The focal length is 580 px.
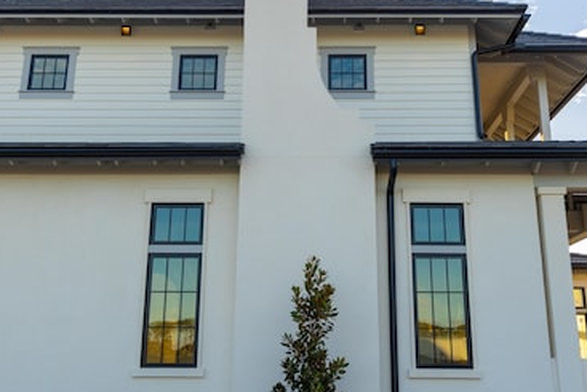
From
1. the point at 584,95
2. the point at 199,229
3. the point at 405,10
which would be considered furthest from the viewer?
the point at 584,95

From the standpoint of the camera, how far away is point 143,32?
11.4 meters

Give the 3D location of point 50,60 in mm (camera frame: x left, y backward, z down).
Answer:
(4889, -11487, -2744)

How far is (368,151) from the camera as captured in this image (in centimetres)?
838

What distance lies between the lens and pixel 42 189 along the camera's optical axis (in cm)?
872

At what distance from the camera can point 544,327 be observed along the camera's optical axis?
813 cm

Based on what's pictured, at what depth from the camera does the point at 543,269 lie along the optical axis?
8445 mm

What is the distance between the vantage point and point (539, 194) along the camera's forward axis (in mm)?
8646

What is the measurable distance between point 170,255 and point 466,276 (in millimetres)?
4290

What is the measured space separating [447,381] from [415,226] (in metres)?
2.16

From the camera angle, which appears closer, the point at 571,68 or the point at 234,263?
the point at 234,263

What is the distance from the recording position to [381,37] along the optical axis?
37.4 feet

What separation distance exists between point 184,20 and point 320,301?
6.61 m

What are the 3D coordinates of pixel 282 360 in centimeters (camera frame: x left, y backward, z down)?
(14, -769, 213)

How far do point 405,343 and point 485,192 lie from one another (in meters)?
2.51

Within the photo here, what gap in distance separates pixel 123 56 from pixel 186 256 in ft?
16.5

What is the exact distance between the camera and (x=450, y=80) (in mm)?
11215

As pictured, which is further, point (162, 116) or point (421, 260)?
point (162, 116)

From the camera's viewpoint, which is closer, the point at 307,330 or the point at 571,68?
the point at 307,330

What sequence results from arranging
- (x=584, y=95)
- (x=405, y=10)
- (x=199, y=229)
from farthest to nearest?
1. (x=584, y=95)
2. (x=405, y=10)
3. (x=199, y=229)

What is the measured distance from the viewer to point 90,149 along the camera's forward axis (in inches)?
327

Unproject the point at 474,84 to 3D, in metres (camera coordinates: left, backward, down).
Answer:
(-3.54, -11.11, -2.20)

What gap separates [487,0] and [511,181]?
16.5 feet
